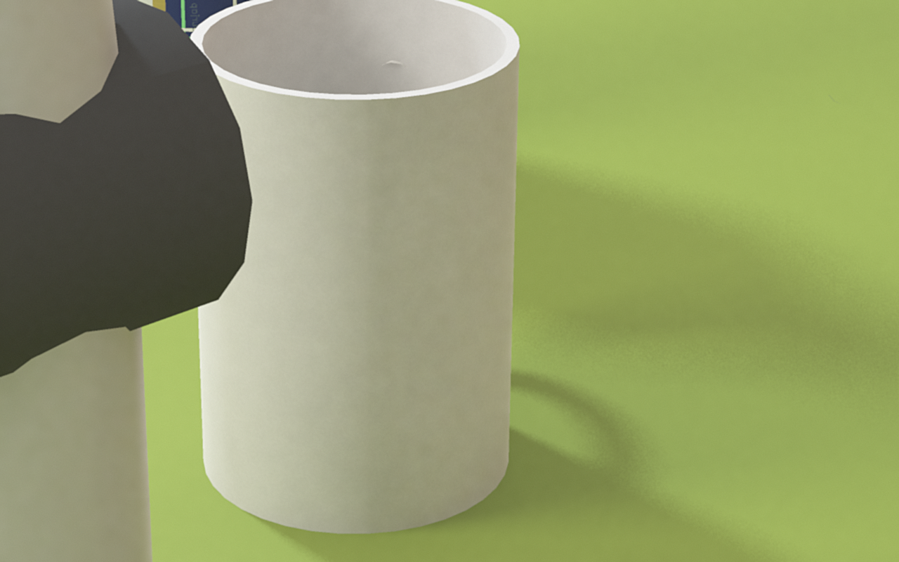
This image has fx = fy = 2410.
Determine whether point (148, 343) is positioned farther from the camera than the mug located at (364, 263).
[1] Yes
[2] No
1
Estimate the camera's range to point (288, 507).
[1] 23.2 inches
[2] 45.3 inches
1
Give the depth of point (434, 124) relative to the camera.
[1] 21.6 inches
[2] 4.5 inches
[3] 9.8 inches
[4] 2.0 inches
1
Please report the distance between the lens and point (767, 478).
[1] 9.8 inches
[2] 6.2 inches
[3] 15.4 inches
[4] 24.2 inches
4
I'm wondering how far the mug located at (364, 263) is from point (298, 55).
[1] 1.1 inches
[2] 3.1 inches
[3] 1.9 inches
2
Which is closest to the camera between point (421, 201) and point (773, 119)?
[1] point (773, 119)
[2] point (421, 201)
2
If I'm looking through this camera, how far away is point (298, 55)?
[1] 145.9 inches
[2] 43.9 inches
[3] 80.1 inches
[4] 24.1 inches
4
